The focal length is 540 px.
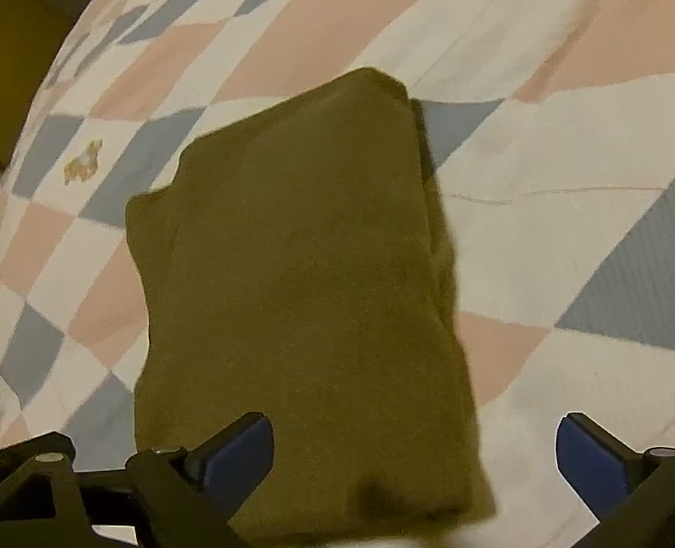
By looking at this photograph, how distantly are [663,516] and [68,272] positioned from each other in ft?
1.98

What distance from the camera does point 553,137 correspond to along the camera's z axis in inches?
9.12

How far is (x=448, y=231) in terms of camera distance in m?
0.25

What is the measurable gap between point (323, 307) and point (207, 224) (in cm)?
10.7

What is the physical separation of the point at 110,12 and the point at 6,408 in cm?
75.8

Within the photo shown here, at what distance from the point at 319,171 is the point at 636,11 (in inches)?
7.22

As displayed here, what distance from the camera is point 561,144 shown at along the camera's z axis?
22.7 centimetres

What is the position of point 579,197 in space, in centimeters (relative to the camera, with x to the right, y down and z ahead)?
(9.9, -3.3, 20.7)

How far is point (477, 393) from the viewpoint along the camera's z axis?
20.2 cm

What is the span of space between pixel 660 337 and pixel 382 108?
0.595 feet

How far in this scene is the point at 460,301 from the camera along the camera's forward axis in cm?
22.7

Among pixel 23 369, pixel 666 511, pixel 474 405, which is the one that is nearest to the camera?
pixel 666 511

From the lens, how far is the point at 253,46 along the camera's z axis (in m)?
0.44

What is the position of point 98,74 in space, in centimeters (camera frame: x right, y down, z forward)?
(-33.4, -27.2, 66.1)

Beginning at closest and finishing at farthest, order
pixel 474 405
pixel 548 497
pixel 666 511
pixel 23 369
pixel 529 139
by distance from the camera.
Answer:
pixel 666 511, pixel 548 497, pixel 474 405, pixel 529 139, pixel 23 369

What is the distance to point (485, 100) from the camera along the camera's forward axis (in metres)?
0.27

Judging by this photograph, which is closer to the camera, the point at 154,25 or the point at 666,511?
the point at 666,511

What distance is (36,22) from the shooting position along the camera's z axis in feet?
6.43

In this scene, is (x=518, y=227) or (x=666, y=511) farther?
(x=518, y=227)

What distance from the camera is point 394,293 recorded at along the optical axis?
0.734 ft

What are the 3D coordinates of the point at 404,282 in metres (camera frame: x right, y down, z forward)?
(0.028, 0.003, 0.225)

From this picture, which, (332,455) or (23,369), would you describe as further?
(23,369)

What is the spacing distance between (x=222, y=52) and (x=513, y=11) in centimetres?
30.1
